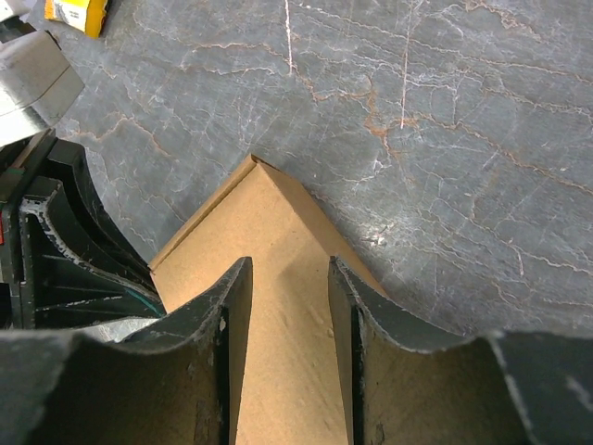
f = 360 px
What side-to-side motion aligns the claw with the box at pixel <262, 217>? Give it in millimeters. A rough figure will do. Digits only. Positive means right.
-13
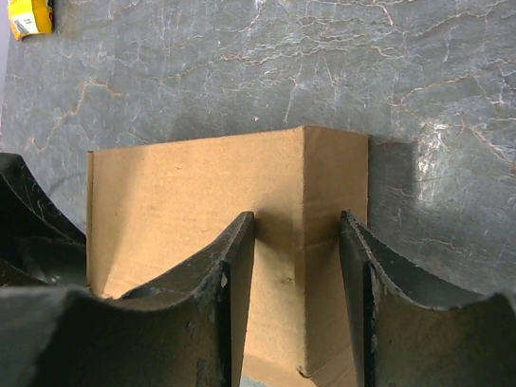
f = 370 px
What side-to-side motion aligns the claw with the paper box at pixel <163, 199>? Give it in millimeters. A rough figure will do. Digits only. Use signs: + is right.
-68
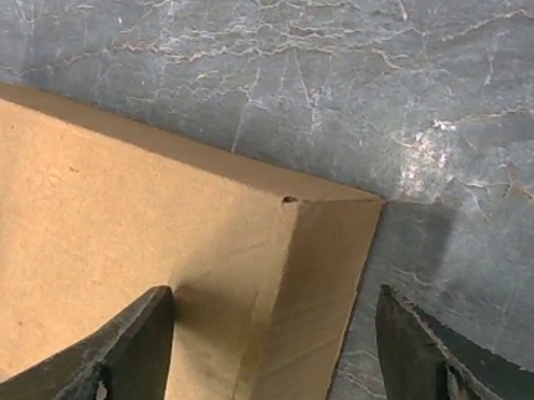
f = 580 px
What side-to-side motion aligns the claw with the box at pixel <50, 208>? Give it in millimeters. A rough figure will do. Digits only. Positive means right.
-69
